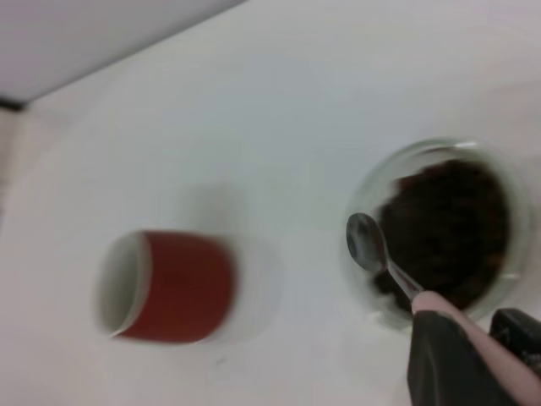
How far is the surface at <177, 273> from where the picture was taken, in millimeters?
387 mm
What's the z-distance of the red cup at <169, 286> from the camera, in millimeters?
381 mm
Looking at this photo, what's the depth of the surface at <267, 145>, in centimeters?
44.0 cm
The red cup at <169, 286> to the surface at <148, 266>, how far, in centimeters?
2.2 cm
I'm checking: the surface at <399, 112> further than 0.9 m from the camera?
No
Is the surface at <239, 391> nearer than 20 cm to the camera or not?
No
